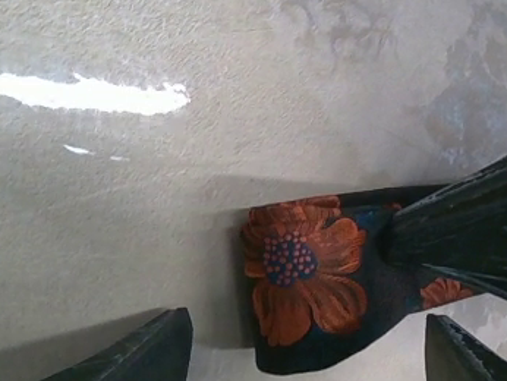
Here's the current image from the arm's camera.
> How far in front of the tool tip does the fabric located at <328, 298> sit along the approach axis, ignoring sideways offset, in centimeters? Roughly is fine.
Around 1 centimeter.
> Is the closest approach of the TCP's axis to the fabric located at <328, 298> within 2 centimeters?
Yes.
